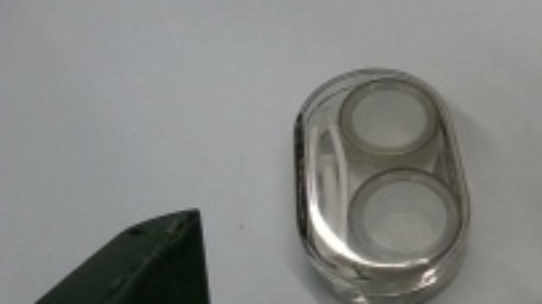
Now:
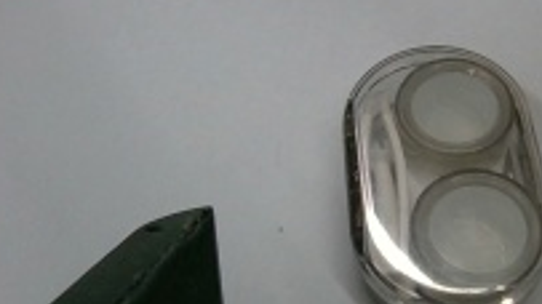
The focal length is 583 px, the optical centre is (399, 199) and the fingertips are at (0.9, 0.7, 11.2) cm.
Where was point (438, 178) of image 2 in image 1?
[373, 175]
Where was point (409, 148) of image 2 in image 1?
[351, 153]
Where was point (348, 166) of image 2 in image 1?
[296, 168]
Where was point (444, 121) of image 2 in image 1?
[379, 129]
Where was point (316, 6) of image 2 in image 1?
[276, 39]
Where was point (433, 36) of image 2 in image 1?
[378, 63]
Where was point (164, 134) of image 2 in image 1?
[141, 151]
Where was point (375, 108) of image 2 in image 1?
[322, 120]
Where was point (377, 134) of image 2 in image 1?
[324, 142]
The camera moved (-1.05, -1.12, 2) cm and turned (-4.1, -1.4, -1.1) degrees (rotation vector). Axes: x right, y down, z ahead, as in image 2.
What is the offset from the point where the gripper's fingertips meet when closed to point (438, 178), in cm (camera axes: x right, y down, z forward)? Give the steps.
Match in image 1: (373, 175)
Lens distortion: small
Without the rotation = (373, 175) rotated by (4.1, 1.4, 1.1) degrees = (388, 133)
Disparity in x = 388 − 438 = -50 px
Pixels from centre = 388 − 399 = -11 px
Depth = (focal length × move right − pixels from centre × move ahead) / disparity = (583 × (-1.05) − (-11) × 2) / (-50) = (-612.15 − (-22)) / (-50) = -590.15 / (-50) = 11.8 cm
Right of the camera = (x − centre x) × depth / focal length = (438 − 399) × 11.8 / 583 = 0.8 cm
Down from the camera = (y − centre y) × depth / focal length = (178 − 199) × 11.8 / 583 = -0.4 cm
Offset = (right, down, depth) − fingertips = (0.8, -0.4, 11.8) − (0.9, 0.7, 11.2) = (-0.1, -1.1, 0.6) cm
Between the fingers? maybe
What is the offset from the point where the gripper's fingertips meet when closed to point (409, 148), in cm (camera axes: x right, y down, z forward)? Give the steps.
Match in image 1: (351, 153)
Lens distortion: small
Without the rotation = (351, 153) rotated by (4.1, 1.4, 1.1) degrees = (366, 110)
Disparity in x = 366 − 409 = -43 px
Pixels from centre = 366 − 399 = -33 px
Depth = (focal length × move right − pixels from centre × move ahead) / disparity = (583 × (-1.05) − (-33) × 2) / (-43) = (-612.15 − (-66)) / (-43) = -546.15 / (-43) = 12.7 cm
Right of the camera = (x − centre x) × depth / focal length = (409 − 399) × 12.7 / 583 = 0.2 cm
Down from the camera = (y − centre y) × depth / focal length = (148 − 199) × 12.7 / 583 = -1.1 cm
Offset = (right, down, depth) − fingertips = (0.2, -1.1, 12.7) − (0.9, 0.7, 11.2) = (-0.7, -1.8, 1.5) cm
Between the fingers? no
